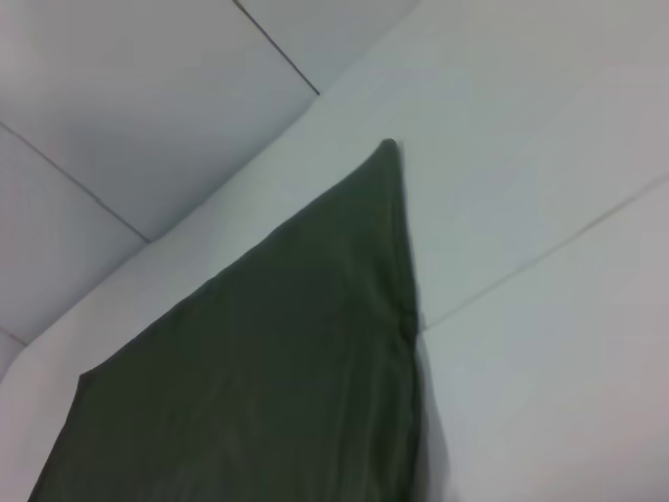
> What's the range from the camera to the shirt near (x=273, y=366) in centimeters?
52.8 centimetres
> What's the range from the camera to the spot at (x=593, y=368) in centimeters?
31.8 centimetres
> What's the range from the camera to the spot at (x=101, y=259) in centimeters?
110.4 centimetres
> What's the range from the camera to the spot at (x=164, y=371) in centimeters?
67.9 centimetres
